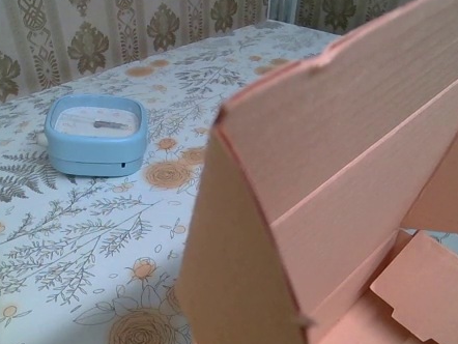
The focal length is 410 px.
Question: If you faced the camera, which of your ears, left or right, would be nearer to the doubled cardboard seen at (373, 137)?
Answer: left

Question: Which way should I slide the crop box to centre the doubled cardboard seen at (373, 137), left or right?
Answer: right

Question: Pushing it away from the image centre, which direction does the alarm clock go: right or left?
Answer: left

